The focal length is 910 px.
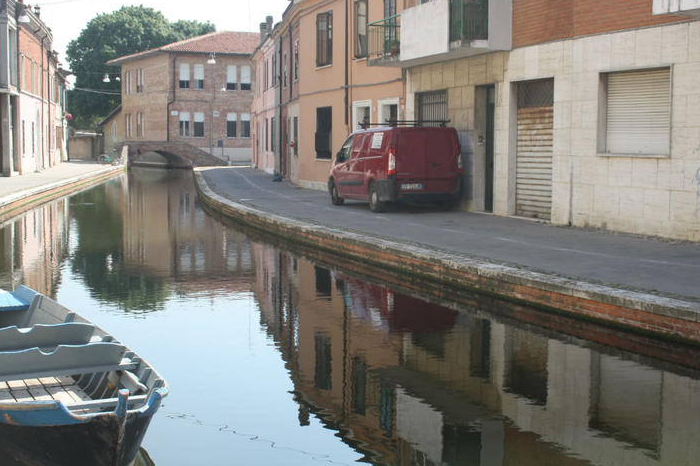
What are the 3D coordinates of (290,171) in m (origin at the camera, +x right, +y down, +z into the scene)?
(-2.35, -2.43, 36.10)

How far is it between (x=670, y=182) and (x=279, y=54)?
28.0 meters

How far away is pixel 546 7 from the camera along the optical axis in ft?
56.3

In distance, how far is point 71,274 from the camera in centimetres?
1418

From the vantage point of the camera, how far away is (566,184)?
16546mm

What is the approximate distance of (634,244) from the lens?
13.7m

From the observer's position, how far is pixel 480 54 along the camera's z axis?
19.2 meters

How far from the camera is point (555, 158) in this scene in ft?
55.2

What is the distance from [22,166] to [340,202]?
2366 centimetres

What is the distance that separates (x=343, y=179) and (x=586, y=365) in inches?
579

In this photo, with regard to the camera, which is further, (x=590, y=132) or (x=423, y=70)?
(x=423, y=70)

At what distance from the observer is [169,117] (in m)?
65.8

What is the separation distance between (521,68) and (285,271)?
22.4ft

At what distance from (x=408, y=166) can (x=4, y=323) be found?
41.1 ft

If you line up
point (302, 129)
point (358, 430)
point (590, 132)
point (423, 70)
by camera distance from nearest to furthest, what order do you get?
point (358, 430) → point (590, 132) → point (423, 70) → point (302, 129)

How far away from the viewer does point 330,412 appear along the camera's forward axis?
701 centimetres

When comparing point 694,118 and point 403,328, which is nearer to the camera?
point 403,328

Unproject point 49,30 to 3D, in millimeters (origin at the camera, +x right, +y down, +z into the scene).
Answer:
(-17034, -11481, 52013)

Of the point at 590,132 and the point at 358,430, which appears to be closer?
the point at 358,430

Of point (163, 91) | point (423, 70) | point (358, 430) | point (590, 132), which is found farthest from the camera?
point (163, 91)

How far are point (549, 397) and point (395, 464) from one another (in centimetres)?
204

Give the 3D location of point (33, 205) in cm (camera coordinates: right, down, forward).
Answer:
(-962, -84, 2786)

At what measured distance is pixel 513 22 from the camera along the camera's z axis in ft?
59.8
